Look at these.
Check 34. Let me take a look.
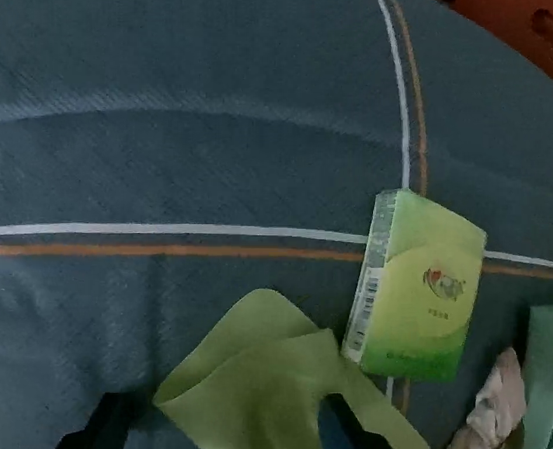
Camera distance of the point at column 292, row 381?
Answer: approximately 10.9 cm
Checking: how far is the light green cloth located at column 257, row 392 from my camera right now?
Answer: approximately 10.4 cm
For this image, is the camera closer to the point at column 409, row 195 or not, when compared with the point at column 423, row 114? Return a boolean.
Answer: true
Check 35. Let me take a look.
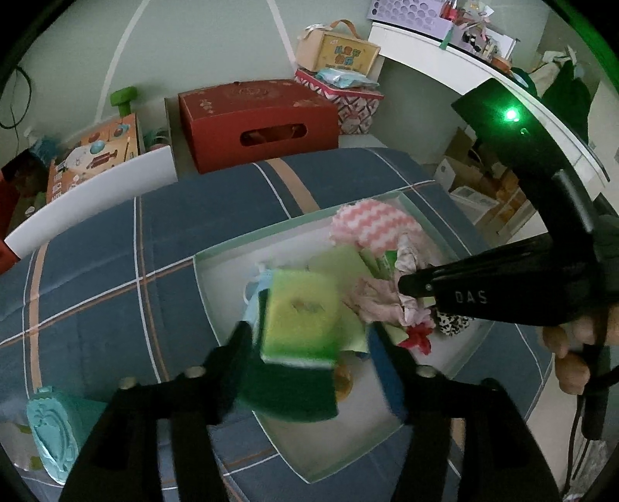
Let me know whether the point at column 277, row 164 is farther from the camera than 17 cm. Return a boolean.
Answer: true
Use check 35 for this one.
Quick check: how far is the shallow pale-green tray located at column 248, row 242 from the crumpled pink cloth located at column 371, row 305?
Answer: approximately 13.7 cm
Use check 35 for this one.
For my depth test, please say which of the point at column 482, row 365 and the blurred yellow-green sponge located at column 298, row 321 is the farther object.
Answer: the point at column 482, row 365
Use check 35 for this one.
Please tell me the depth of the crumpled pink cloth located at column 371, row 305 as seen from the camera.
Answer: approximately 19.6 cm
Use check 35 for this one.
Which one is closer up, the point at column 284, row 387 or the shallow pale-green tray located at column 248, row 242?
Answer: the point at column 284, row 387
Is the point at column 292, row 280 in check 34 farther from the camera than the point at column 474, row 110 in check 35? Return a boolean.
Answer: true
